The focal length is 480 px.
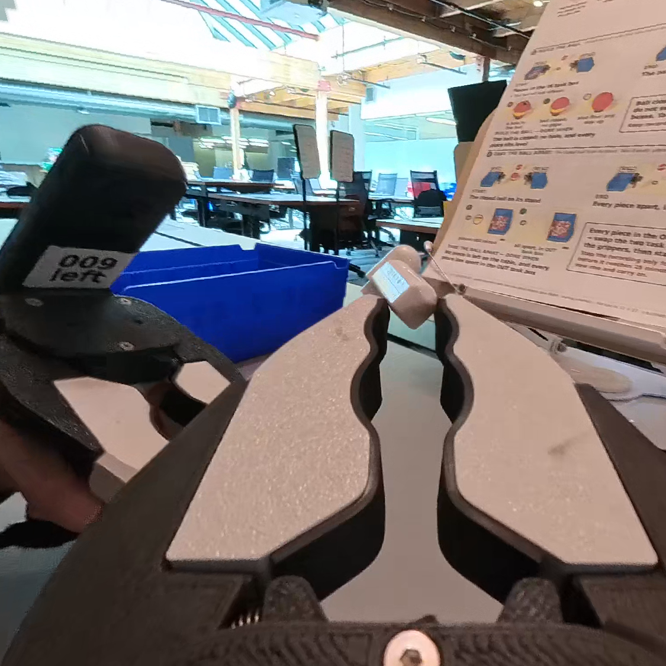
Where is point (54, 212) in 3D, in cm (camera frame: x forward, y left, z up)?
(21.4, 10.9, 4.9)

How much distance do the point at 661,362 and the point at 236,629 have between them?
1.165 feet

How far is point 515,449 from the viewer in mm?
76

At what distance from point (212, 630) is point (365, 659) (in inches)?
0.76

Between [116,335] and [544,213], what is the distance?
35.3 centimetres

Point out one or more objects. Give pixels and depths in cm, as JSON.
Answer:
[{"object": "small white plug-like block", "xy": [399, 294], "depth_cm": 13.6}]

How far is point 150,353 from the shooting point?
0.239 metres

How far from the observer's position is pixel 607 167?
0.374 meters

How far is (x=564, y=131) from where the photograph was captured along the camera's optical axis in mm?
416

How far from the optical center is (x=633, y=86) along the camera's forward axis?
37.9cm

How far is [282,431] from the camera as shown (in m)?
0.086

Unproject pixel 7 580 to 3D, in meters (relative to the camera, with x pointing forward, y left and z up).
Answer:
(0.273, 0.159, -0.125)

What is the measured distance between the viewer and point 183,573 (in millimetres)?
66

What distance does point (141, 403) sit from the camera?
0.681 feet
